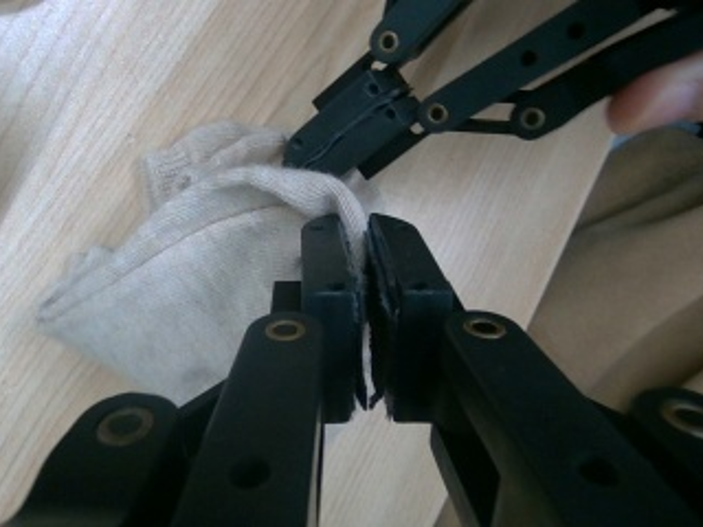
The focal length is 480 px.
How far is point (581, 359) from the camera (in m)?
0.198
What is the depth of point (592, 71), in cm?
10.2
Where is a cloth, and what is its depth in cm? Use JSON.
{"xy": [157, 301], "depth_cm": 12.6}
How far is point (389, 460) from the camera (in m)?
0.173
